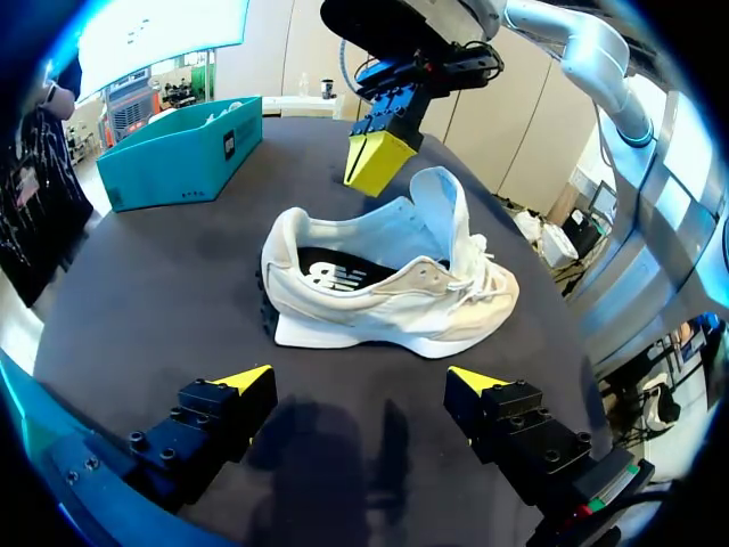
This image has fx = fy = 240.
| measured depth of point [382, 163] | 126 mm |
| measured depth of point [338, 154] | 546 mm |
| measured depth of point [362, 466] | 158 mm |
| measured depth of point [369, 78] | 140 mm |
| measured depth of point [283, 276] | 166 mm |
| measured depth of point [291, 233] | 170 mm |
